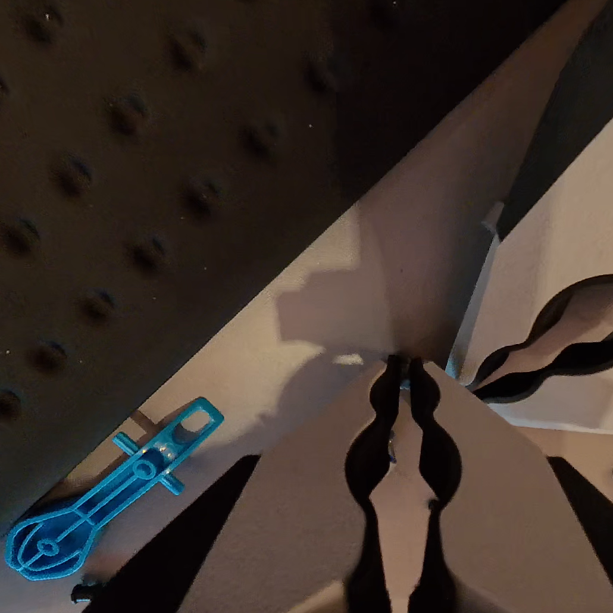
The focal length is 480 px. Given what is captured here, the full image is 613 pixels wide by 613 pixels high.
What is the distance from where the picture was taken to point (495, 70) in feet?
0.470

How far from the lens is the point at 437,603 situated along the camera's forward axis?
17.2 centimetres

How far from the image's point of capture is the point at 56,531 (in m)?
0.183

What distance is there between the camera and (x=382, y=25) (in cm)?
13.2

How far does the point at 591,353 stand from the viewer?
108mm

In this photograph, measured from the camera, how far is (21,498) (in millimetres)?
172

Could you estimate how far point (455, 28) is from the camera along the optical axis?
0.131m

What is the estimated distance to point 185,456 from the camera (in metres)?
0.167

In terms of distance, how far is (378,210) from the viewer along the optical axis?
0.518 ft

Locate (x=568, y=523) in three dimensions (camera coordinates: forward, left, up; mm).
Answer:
(66, -43, -35)

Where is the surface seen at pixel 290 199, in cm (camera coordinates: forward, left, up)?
(14.3, 0.2, 2.7)
